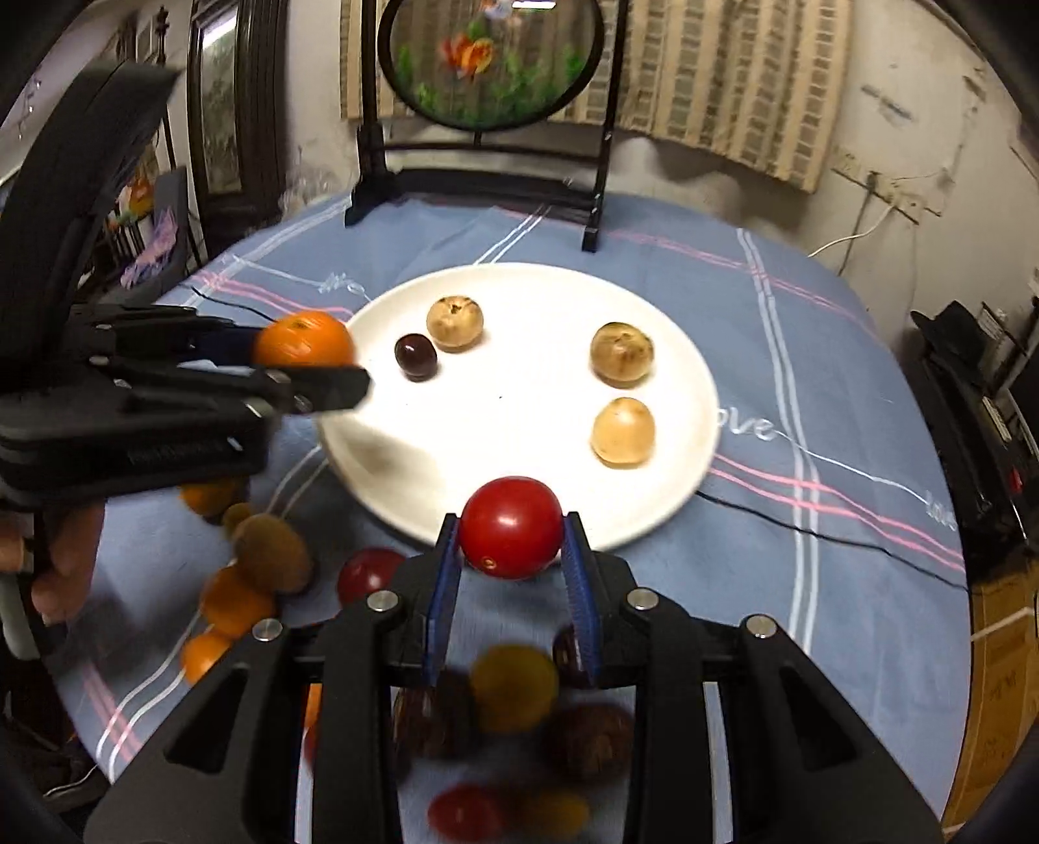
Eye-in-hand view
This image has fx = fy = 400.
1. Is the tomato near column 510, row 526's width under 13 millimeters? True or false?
False.
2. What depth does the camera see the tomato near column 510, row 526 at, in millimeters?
106 millimeters.
